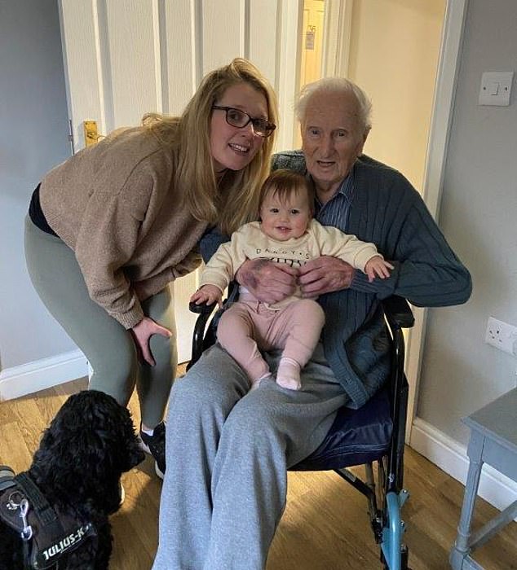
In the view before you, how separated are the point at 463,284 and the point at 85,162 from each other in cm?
105

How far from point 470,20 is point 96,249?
1216 mm

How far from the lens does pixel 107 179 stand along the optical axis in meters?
1.35

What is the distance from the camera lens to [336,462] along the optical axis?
1206mm

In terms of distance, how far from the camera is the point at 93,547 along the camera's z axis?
3.94 feet

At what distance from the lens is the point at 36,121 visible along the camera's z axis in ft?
6.47

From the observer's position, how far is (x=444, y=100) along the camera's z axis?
1604mm

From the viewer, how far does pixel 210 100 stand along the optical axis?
55.1 inches

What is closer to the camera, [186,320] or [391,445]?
[391,445]

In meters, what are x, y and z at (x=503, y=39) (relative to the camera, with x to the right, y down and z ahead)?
(0.66, -0.67, 1.44)

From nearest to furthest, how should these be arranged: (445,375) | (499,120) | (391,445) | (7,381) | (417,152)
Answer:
(391,445) → (499,120) → (445,375) → (7,381) → (417,152)

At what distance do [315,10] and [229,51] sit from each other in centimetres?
105

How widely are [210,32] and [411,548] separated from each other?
195 cm

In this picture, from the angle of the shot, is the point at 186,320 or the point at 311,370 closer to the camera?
the point at 311,370

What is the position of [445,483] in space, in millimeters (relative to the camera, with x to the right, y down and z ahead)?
(631, 669, 1792)

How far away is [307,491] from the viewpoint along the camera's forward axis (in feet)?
5.71

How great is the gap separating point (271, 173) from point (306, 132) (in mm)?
151

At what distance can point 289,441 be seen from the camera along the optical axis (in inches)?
44.7

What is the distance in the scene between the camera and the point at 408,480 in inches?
70.9

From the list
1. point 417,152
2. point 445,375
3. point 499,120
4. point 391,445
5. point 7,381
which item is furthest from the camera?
point 417,152

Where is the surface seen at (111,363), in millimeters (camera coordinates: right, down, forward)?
(-420, 225, 1518)

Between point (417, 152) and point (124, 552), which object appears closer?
point (124, 552)

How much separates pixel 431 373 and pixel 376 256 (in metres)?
0.67
